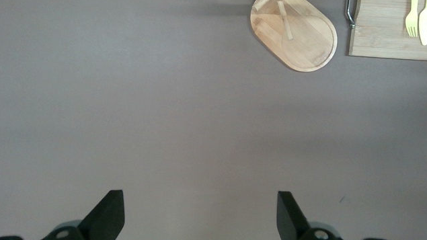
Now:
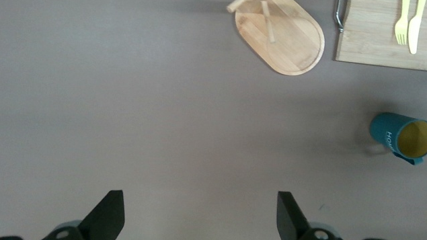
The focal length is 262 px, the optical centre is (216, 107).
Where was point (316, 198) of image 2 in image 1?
[336, 191]
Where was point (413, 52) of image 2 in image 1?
[424, 44]
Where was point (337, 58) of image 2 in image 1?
[351, 53]
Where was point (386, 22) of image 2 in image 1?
[397, 16]
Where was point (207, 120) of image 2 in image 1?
[227, 119]
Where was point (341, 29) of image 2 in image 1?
[352, 25]
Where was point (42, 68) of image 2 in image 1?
[67, 76]
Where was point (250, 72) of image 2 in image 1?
[266, 70]
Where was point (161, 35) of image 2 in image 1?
[180, 39]
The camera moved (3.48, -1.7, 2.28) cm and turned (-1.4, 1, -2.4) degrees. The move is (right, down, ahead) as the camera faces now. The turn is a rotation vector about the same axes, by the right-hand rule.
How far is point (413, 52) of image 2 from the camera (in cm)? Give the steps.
Same point in image 1: (424, 44)
Lens distortion: small
Corrected for the turn = (424, 44) rotated by (1.4, -1, 2.4) degrees = (420, 47)
Parallax in x = 420 - 413 = 7 px, too small to triangulate
Depth: about 56.7 cm
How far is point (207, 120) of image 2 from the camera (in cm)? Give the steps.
Same point in image 1: (227, 119)
Lens distortion: small
Corrected for the turn = (227, 119) rotated by (1.4, -1, 2.4) degrees = (222, 113)
Parallax in x = 222 - 207 = 15 px
Pixels from centre = 222 - 216 = 6 px
Depth = (focal length * move right - pixels from centre * move ahead) / parallax = (262 * 3.48 - 6 * 2.28) / 15 = (911.76 - 13.68) / 15 = 898.08 / 15 = 59.9 cm
